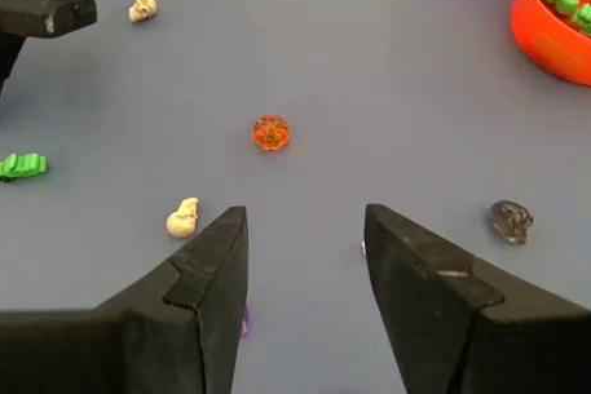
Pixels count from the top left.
Should a rope on the dark skull at <510, 220> be pulled rightwards to centre it in the frame? Answer in JSON.

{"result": "no"}

Numbering the items starting from the image's left edge, which gets number 1, the dark skull at <510, 220> or the orange pumpkin at <272, 133>? Answer in JSON.

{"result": "the orange pumpkin"}

Sweeping your gaze down the frame from its upper edge, which would you notice first, the dark skull at <510, 220> or the orange pumpkin at <272, 133>? Answer in JSON.

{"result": "the orange pumpkin"}

